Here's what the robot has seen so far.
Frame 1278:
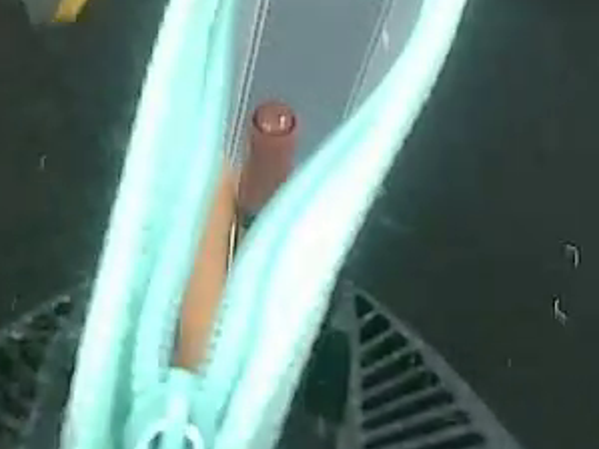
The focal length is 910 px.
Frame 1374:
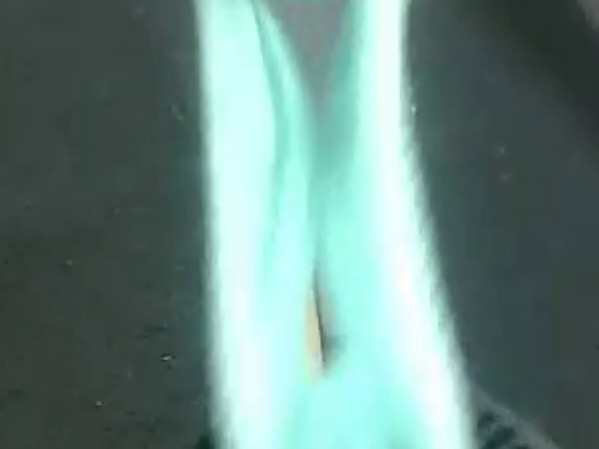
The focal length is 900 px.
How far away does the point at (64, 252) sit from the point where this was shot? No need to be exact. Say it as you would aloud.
thirty-one centimetres

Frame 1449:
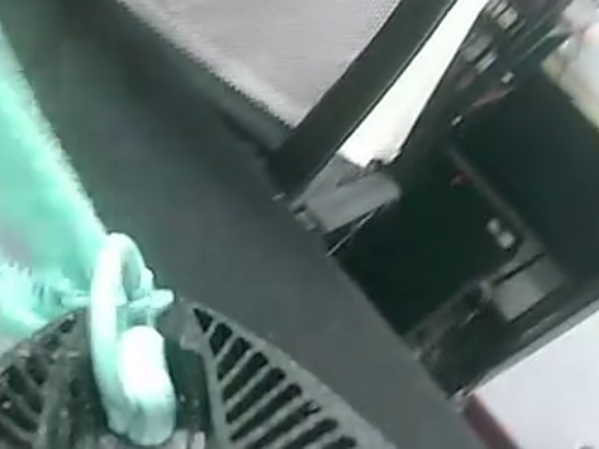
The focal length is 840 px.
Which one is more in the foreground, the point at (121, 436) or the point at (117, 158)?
the point at (121, 436)

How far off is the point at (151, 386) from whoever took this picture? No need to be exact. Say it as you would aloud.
twelve centimetres

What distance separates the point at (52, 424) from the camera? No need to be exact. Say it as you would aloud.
ten centimetres

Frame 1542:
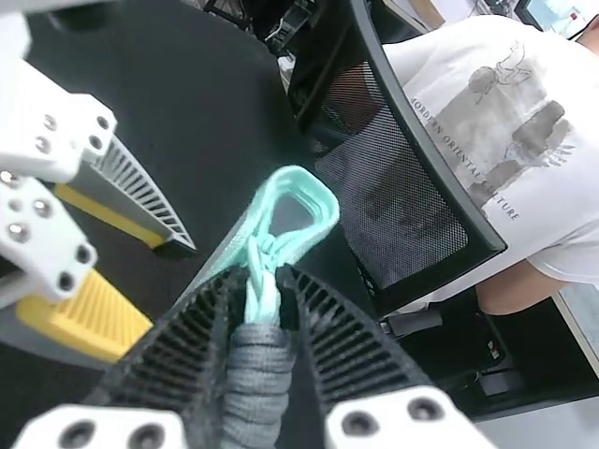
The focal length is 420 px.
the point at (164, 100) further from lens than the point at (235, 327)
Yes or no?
yes

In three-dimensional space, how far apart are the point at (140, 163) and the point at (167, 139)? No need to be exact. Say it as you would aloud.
six centimetres

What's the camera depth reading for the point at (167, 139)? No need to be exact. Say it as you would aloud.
forty-nine centimetres

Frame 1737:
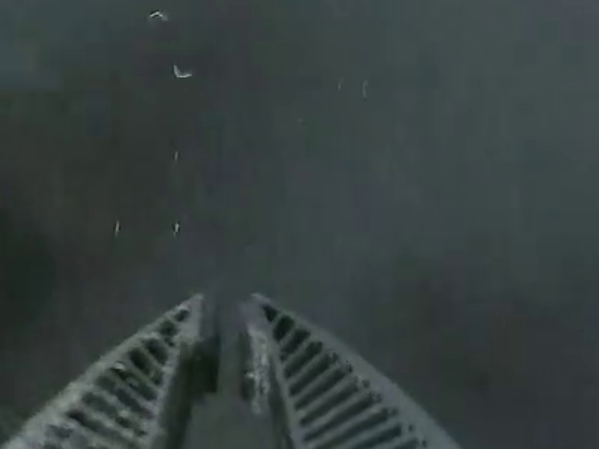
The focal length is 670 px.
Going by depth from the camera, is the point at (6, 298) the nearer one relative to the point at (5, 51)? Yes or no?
yes

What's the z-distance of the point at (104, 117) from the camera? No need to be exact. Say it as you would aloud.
twenty-seven centimetres

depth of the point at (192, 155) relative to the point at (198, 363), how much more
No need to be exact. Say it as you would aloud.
fifteen centimetres

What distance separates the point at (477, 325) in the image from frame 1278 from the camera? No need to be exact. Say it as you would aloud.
thirty-six centimetres

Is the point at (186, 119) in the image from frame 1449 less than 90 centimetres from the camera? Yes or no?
yes

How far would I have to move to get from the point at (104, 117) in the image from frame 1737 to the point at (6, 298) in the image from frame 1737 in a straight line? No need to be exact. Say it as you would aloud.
eight centimetres

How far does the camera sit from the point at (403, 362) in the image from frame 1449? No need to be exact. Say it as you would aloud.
fifty-five centimetres

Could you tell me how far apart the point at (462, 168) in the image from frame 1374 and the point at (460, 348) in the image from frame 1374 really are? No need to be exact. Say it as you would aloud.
ten centimetres

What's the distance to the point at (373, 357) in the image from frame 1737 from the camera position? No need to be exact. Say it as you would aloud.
twenty-five centimetres

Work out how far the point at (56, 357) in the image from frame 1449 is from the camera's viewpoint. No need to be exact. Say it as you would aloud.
twelve centimetres

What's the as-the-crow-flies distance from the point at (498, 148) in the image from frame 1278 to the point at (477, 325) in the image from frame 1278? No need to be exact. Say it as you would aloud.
nine centimetres

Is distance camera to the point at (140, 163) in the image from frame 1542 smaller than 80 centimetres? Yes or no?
yes

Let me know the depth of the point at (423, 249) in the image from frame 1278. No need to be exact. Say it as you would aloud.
thirty-seven centimetres

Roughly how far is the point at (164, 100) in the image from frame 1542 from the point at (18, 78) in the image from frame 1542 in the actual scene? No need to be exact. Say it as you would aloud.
forty-two centimetres

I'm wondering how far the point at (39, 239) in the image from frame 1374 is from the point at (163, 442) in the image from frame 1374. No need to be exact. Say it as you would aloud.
eight centimetres

